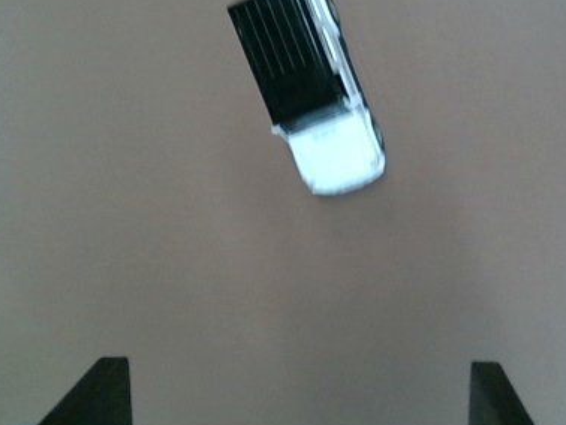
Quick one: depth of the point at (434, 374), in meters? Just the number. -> 0.389
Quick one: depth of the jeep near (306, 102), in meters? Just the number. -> 0.307
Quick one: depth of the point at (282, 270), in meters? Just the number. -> 0.398
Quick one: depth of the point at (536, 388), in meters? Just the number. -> 0.373
